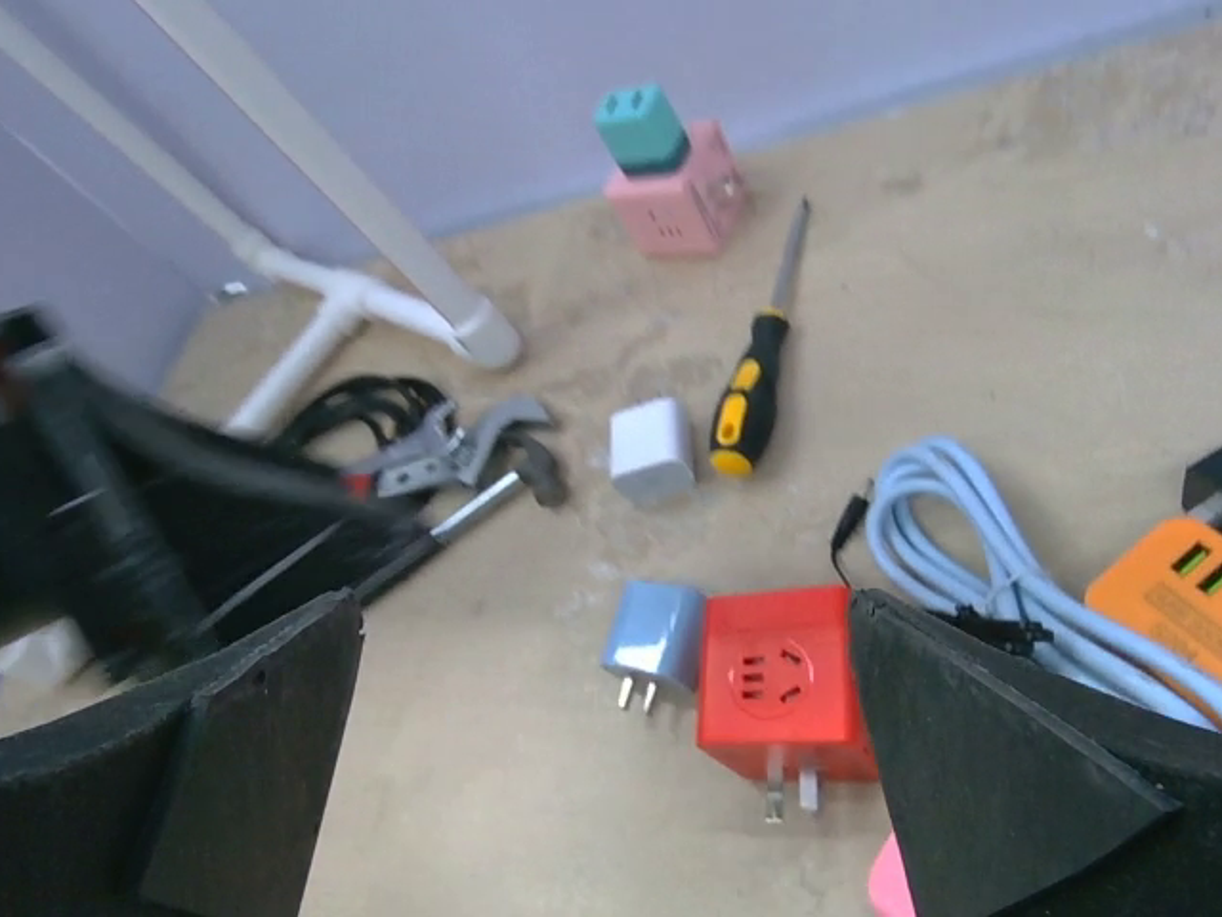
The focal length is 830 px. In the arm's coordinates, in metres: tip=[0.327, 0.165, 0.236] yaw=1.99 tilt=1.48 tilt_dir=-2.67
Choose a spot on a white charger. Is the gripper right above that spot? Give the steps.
White charger: at (652, 449)
Where the gripper would land: (897, 865)
Gap right in the picture ~ -0.077 m
Gap up in the picture ~ 0.198 m
Picture right, in the arm's axes = (cos(yaw), sin(yaw)) = (cos(1.99), sin(1.99)) = (-0.407, 0.913)
Picture up, in the arm's axes = (-sin(yaw), cos(yaw)) = (-0.913, -0.407)
Move = gap right * picture right + gap up * picture up = -0.077 * (-0.407, 0.913) + 0.198 * (-0.913, -0.407) = (-0.149, -0.151) m
Goal = tip + move = (0.327, 0.165) + (-0.149, -0.151) = (0.178, 0.014) m
Length of the move = sqrt((-0.149)**2 + (-0.151)**2) = 0.212 m
Lined up (within 0.02 m)? 0.212 >= 0.02, so no
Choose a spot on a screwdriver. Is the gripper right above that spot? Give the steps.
Screwdriver: at (749, 405)
Where the gripper would land: (897, 865)
Gap right in the picture ~ -0.023 m
Gap up in the picture ~ 0.206 m
Picture right, in the arm's axes = (cos(yaw), sin(yaw)) = (cos(1.99), sin(1.99)) = (-0.407, 0.913)
Picture up, in the arm's axes = (-sin(yaw), cos(yaw)) = (-0.913, -0.407)
Move = gap right * picture right + gap up * picture up = -0.023 * (-0.407, 0.913) + 0.206 * (-0.913, -0.407) = (-0.179, -0.105) m
Goal = tip + move = (0.327, 0.165) + (-0.179, -0.105) = (0.148, 0.060) m
Length of the move = sqrt((-0.179)**2 + (-0.105)**2) = 0.208 m
Lined up (within 0.02 m)? 0.208 >= 0.02, so no
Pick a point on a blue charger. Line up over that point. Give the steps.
Blue charger: at (652, 648)
Where the gripper would land: (897, 865)
Gap right in the picture ~ -0.082 m
Gap up in the picture ~ 0.091 m
Picture right, in the arm's axes = (cos(yaw), sin(yaw)) = (cos(1.99), sin(1.99)) = (-0.407, 0.913)
Picture up, in the arm's axes = (-sin(yaw), cos(yaw)) = (-0.913, -0.407)
Move = gap right * picture right + gap up * picture up = -0.082 * (-0.407, 0.913) + 0.091 * (-0.913, -0.407) = (-0.050, -0.112) m
Goal = tip + move = (0.327, 0.165) + (-0.050, -0.112) = (0.277, 0.053) m
Length of the move = sqrt((-0.050)**2 + (-0.112)**2) = 0.123 m
Lined up before the move (within 0.02 m)? 0.123 >= 0.02, so no
